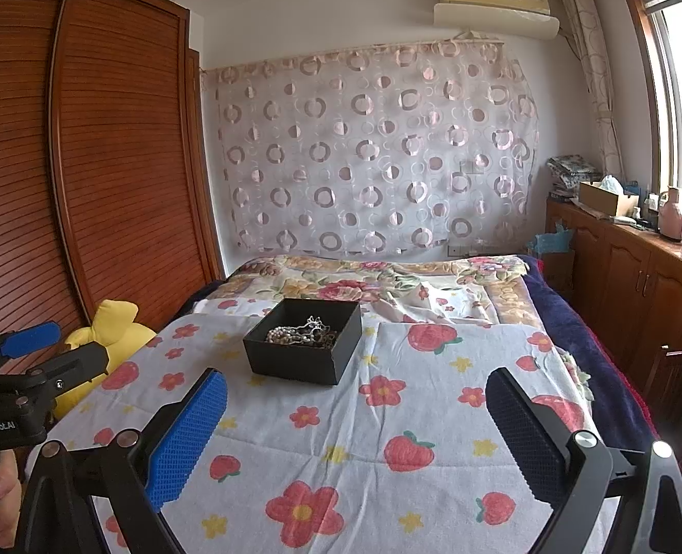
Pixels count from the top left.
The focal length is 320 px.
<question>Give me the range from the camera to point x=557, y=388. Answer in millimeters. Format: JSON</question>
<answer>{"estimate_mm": 306}</answer>
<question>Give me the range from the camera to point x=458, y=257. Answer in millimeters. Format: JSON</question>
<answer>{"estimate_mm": 2165}</answer>
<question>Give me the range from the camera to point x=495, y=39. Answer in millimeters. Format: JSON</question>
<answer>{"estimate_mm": 1530}</answer>
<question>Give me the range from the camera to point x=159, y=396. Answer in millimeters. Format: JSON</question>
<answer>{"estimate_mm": 370}</answer>
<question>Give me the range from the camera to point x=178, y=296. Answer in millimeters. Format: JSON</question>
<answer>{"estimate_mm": 1232}</answer>
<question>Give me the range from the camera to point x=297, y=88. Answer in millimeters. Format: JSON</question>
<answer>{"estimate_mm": 1916}</answer>
